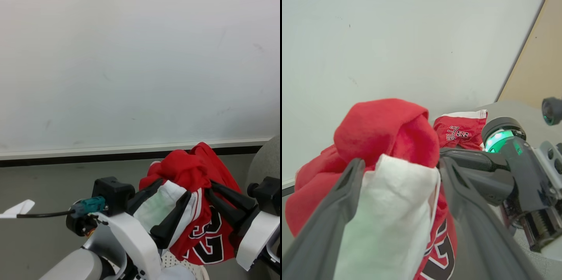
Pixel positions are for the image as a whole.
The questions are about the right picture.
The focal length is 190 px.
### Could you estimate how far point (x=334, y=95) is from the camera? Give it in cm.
63.3

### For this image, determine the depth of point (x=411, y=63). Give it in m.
0.823

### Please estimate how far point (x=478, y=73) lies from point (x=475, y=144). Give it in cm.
87.3

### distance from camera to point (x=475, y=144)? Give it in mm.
575

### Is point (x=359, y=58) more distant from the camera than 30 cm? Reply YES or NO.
YES

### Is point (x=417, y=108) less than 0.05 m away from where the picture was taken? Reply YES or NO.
NO

